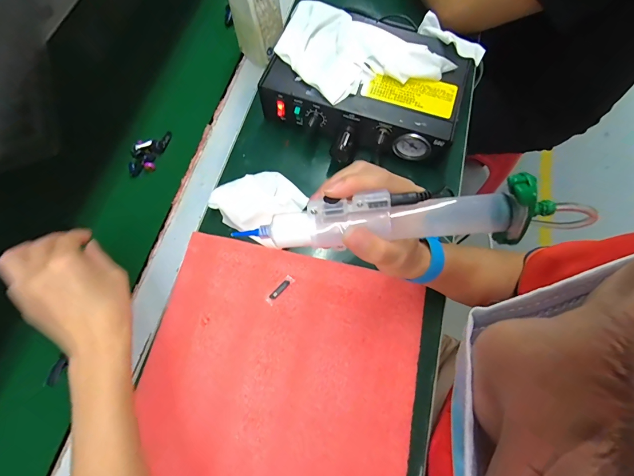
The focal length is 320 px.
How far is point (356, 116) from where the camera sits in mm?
371

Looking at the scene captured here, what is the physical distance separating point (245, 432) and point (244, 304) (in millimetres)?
120

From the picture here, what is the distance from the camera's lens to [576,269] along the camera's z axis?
0.266 meters

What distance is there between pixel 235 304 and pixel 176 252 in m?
0.098

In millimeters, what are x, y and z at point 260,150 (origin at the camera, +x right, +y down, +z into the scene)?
(-74, -115, 419)

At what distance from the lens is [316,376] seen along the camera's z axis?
1.053ft

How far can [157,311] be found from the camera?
35.3 cm

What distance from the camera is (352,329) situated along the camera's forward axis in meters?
0.336

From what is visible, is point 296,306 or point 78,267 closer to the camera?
point 78,267

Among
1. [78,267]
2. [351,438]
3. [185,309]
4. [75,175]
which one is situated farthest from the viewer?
[75,175]

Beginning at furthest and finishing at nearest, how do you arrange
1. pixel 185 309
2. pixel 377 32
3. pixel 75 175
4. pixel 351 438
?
pixel 75 175 > pixel 377 32 > pixel 185 309 > pixel 351 438

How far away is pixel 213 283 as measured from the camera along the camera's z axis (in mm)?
348

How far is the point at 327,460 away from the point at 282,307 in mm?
147

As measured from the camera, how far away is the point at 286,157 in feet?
1.364

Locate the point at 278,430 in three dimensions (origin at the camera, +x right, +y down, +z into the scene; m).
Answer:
(-0.036, 0.183, 0.304)

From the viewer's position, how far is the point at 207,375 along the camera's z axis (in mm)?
317

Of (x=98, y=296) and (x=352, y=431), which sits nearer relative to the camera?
(x=98, y=296)

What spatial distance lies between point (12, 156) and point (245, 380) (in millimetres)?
394

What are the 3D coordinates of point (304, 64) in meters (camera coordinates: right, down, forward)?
(-0.015, -0.203, 0.376)

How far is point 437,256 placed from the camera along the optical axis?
0.926 feet

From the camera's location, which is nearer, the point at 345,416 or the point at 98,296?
the point at 98,296

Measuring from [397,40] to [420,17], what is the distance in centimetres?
9.4

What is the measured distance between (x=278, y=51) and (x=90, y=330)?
352 mm
